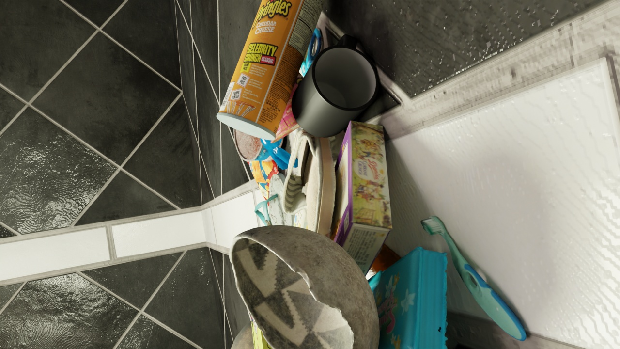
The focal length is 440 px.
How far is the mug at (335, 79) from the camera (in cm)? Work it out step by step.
Edges: (296, 122), (368, 57)
Real size ~ 11.5 cm
Size in pixels = sqrt((368 - 296)**2 + (122 - 57)**2) = 97 px
Depth = focal length * real size / size in pixels = 440 * 11.5 / 97 = 52.2 cm
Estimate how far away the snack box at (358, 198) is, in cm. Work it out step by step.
Edges: (372, 123), (363, 273)
Real size ~ 16.8 cm
Size in pixels = sqrt((372 - 363)**2 + (273 - 123)**2) = 150 px
Depth = focal length * real size / size in pixels = 440 * 16.8 / 150 = 49.3 cm
